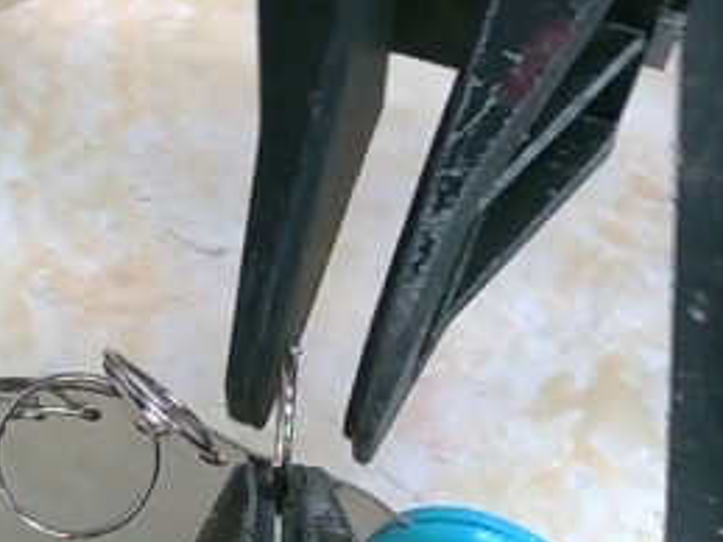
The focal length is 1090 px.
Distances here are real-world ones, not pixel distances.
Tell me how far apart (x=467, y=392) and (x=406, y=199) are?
0.327ft

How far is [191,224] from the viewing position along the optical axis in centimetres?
43.1

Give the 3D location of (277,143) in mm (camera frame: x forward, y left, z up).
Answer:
(148, 11, 17)

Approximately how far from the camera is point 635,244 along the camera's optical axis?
0.47 metres

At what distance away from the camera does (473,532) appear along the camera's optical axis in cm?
15.0

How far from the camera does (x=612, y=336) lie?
0.43 metres

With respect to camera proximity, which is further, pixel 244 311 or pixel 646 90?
pixel 646 90

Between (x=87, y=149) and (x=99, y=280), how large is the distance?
0.242 feet

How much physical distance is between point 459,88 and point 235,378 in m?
0.05

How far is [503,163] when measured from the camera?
0.483 ft

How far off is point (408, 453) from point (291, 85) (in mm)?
246

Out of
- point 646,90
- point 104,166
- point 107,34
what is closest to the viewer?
point 104,166

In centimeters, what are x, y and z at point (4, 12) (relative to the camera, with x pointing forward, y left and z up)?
(50.2, 16.6, 11.9)

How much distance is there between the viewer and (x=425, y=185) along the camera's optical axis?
14.7 cm

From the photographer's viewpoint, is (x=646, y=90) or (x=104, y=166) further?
(x=646, y=90)

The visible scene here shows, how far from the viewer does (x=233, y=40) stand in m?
0.52

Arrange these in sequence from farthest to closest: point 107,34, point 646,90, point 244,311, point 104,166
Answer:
point 646,90 > point 107,34 > point 104,166 > point 244,311

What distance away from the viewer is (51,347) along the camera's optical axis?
1.235 ft

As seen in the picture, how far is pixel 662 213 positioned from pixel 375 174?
0.13 meters

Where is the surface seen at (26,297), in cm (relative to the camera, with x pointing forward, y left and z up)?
(39.0, 12.2, -1.0)

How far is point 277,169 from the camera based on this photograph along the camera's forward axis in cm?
14.8

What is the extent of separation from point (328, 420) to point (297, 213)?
23.6cm

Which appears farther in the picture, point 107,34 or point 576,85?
point 107,34
